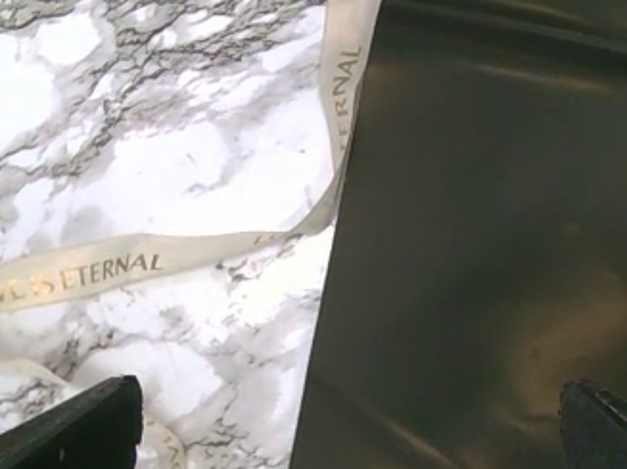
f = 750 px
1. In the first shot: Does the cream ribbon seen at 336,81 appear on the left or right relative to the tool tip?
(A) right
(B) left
B
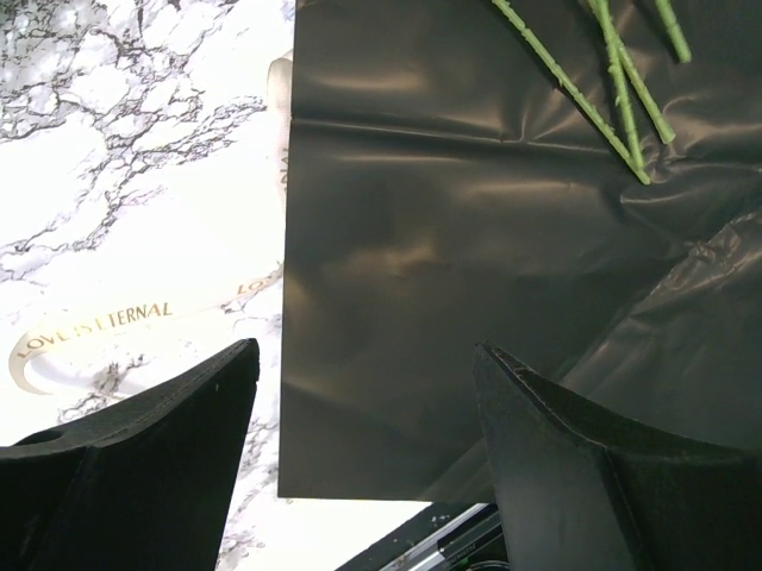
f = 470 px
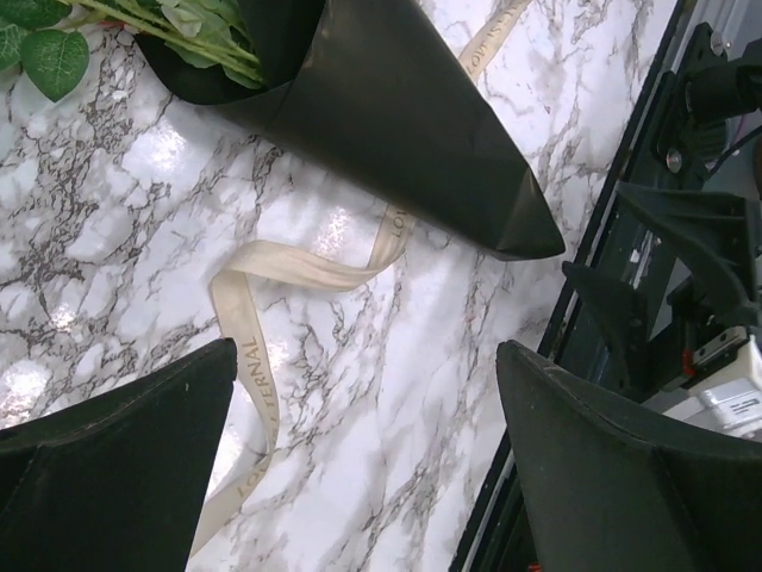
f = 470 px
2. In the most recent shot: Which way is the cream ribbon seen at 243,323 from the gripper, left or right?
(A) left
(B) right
A
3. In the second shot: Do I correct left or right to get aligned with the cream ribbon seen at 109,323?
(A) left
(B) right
A
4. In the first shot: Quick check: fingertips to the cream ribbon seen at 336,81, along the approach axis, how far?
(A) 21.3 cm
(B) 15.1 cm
A
